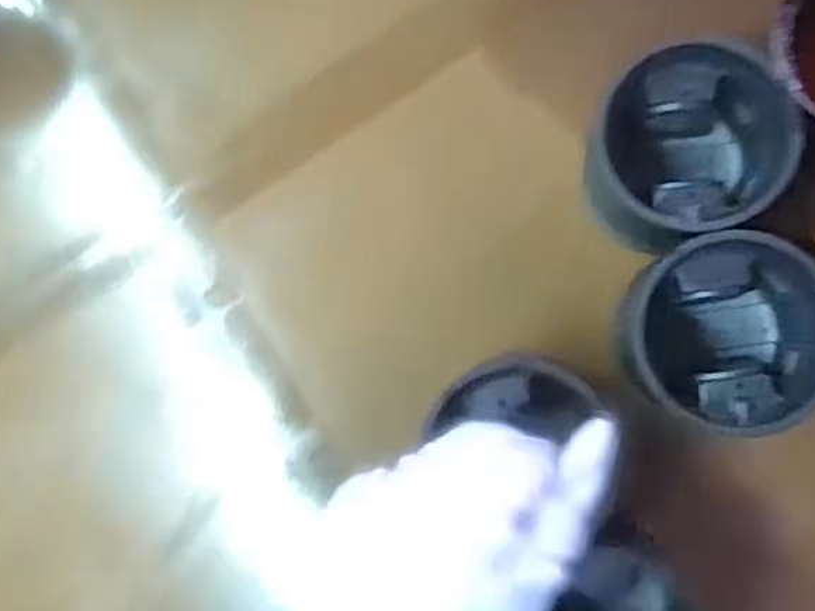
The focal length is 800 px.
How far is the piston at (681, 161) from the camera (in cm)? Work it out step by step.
Opposite edges: (587, 144), (805, 144)
Actual span ≈ 11.0 cm
Apparent span = 805 − 587 = 218 px
Depth = focal length × actual span ÷ apparent span = 800 × 11.0 ÷ 218 = 40.4 cm
